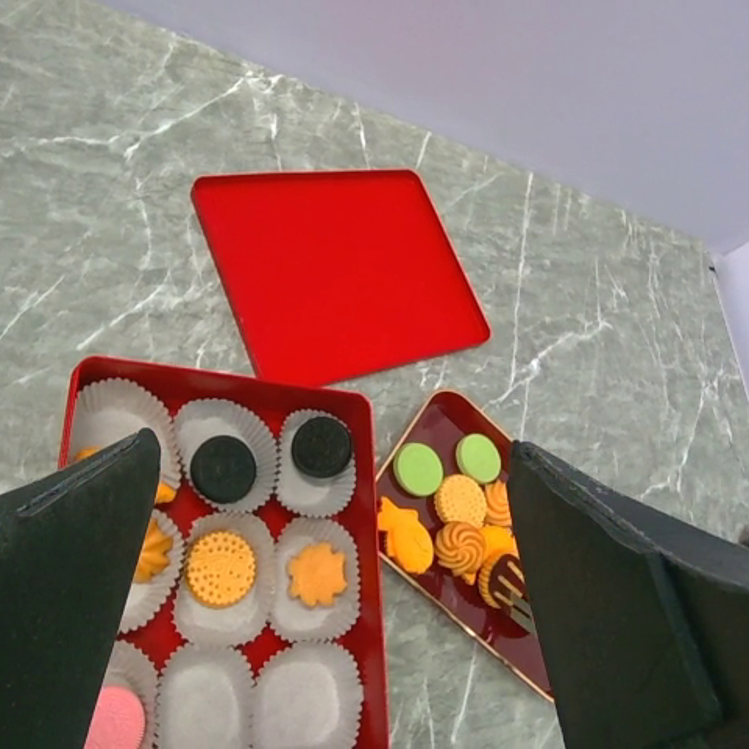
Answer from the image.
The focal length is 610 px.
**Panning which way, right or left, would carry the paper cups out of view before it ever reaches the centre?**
Right.

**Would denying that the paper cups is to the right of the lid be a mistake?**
No.

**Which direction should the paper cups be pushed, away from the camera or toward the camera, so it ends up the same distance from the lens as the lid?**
Away from the camera.

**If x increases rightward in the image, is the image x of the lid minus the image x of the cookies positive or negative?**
Positive.

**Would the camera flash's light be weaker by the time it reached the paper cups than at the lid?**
No.

